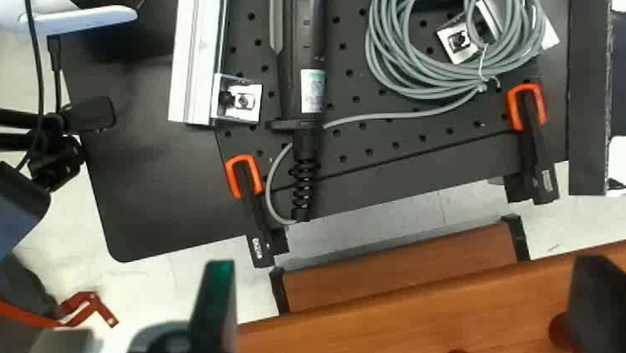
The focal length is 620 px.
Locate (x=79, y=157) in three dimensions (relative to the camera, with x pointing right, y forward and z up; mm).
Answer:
(-223, 587, 18)

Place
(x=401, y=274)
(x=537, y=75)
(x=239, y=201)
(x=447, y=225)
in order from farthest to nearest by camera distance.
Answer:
1. (x=447, y=225)
2. (x=401, y=274)
3. (x=239, y=201)
4. (x=537, y=75)

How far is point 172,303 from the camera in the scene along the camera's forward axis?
1.385m

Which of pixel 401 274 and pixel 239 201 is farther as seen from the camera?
pixel 401 274

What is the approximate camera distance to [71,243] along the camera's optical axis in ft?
4.608

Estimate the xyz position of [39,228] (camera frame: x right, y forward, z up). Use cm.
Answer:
(-63.0, 141.0, -12.1)

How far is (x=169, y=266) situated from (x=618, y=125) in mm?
1062

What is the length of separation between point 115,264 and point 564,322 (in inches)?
42.59

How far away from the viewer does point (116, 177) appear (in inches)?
24.49

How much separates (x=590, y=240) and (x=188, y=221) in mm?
914

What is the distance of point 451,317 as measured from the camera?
0.575 metres

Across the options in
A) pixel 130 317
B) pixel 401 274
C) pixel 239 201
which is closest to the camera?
pixel 239 201

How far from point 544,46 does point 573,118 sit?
0.068m

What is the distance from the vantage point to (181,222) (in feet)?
2.027

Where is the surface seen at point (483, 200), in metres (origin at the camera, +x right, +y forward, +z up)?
(0.353, 1.286, -0.052)

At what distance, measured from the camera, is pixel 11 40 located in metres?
1.375

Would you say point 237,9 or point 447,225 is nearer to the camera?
point 237,9

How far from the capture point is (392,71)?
556mm

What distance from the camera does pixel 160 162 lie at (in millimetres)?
616

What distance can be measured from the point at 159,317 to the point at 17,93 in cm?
59.3

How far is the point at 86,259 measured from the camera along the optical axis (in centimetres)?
140.4

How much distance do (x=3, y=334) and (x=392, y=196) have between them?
1.134 m
